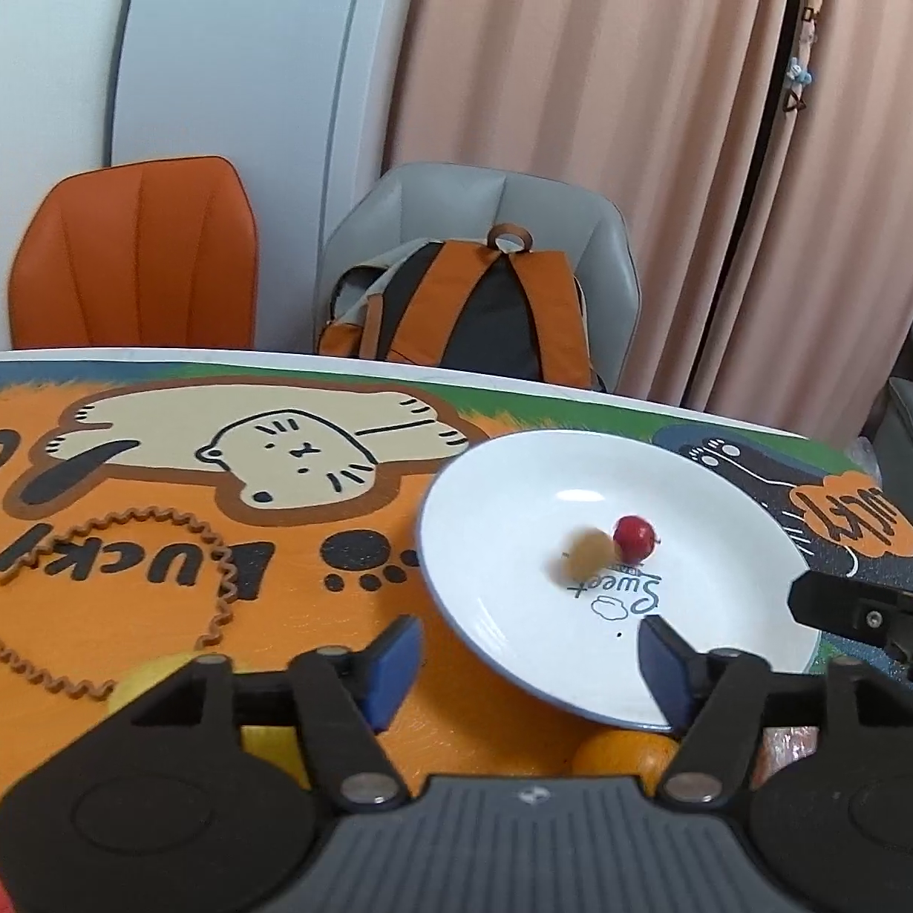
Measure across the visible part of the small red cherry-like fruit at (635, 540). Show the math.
True span ≈ 2.6 cm
Edges: (626, 515), (643, 560)
Span in the image = √((643 − 626)² + (560 − 515)²) = 48 px
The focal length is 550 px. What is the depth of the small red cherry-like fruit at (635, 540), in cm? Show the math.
Depth = focal length × true span / span in the image = 550 × 2.6 / 48 = 29.8 cm
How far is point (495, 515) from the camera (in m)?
0.294
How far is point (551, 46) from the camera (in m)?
1.070
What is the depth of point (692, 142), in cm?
124.7
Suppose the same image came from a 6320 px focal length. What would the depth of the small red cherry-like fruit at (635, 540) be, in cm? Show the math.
Depth = focal length × true span / span in the image = 6320 × 2.6 / 48 = 342.3 cm
